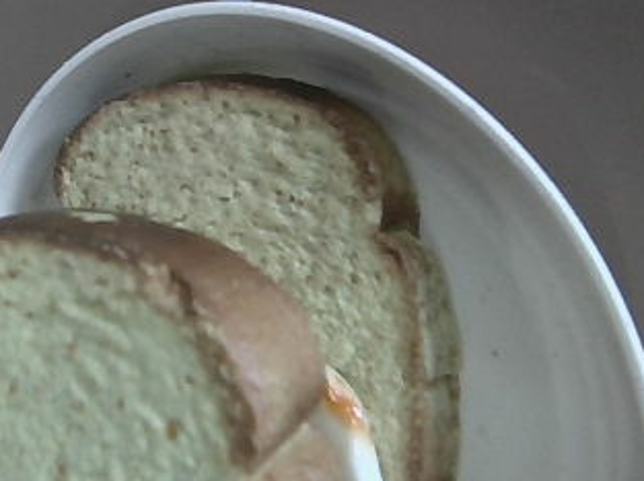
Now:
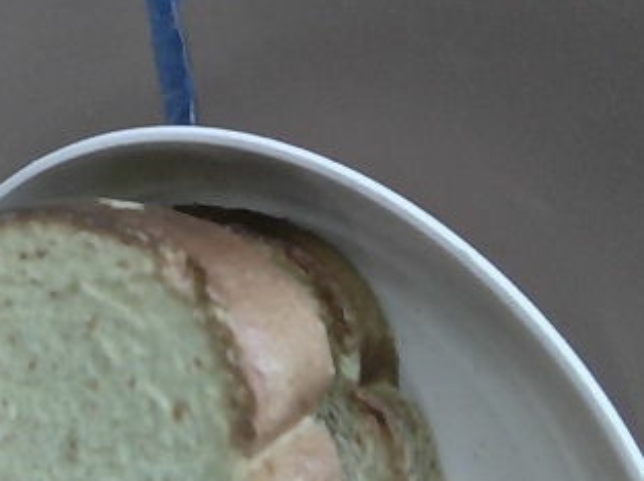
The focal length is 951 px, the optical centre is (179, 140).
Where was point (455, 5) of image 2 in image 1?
out of view
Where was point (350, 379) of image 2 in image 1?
[373, 222]
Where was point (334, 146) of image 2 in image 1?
[372, 25]
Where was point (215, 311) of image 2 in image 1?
moved
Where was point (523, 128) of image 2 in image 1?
[540, 7]
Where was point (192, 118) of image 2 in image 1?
out of view
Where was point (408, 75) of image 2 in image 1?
out of view
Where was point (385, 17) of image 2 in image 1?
out of view
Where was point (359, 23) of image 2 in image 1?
out of view
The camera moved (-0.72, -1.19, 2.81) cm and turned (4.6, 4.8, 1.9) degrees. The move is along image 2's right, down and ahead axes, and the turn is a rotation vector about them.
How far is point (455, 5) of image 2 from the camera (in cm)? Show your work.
In image 1: out of view, so can't triangulate
Estimated depth ≈ 19.1 cm
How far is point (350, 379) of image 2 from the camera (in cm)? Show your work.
In image 1: (373, 222)
Lens distortion: small
Without the rotation = (373, 222) rotated by (-4.6, -4.8, -1.9) degrees = (297, 293)
Disparity in y = 293 − 379 = -86 px
Pixels from centre = 293 − 140 = 153 px
Depth = (focal length × move down − pixels from centre × move ahead) ÷ disparity = (951 × (-1.19) − 153 × 2.81) ÷ (-86) = (-1131.69 − 429.93) ÷ (-86) = -1561.62 ÷ (-86) = 18.2 cm
